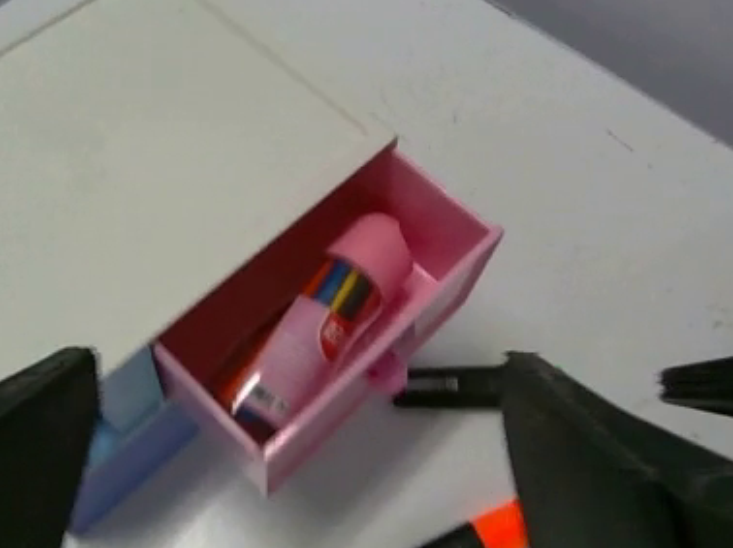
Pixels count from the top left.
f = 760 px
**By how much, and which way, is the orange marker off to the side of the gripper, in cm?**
Just about 9.4 cm right.

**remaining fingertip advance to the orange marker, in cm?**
Still 7.3 cm.

